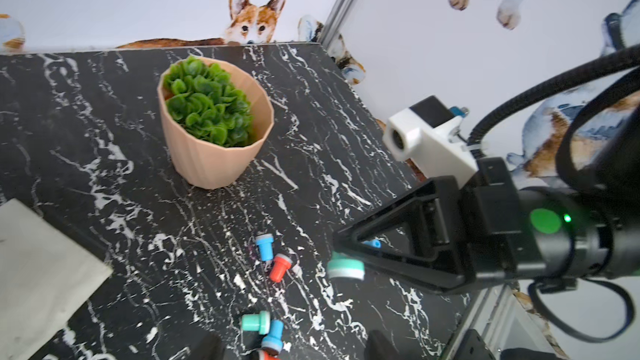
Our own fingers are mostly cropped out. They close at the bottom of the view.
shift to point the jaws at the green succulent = 101 mm to the left, 52 mm up
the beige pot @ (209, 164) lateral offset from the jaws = 106 mm to the left
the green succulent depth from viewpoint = 288 mm
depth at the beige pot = 303 mm
